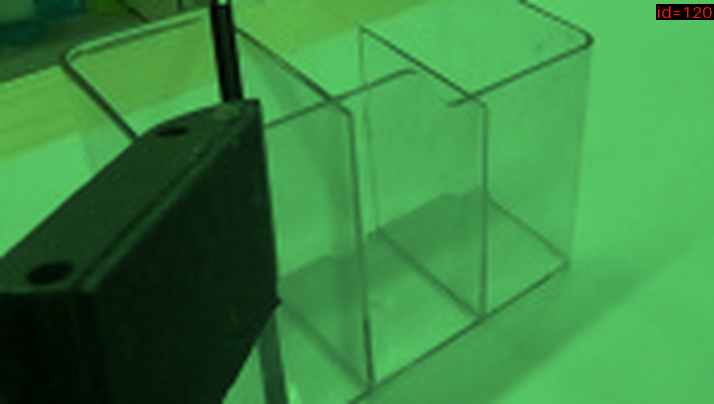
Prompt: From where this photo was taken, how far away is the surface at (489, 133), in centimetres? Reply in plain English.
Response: Maybe 23.8 cm.

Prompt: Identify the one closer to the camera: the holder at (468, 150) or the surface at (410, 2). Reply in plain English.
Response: The holder at (468, 150) is closer to the camera.

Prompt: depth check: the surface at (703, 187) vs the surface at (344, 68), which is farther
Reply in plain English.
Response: The surface at (703, 187), I'd say.

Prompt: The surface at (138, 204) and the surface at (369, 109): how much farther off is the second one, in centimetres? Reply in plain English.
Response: Roughly 12.8 cm.

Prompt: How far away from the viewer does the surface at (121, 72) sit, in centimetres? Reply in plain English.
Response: 23.3 cm or so.

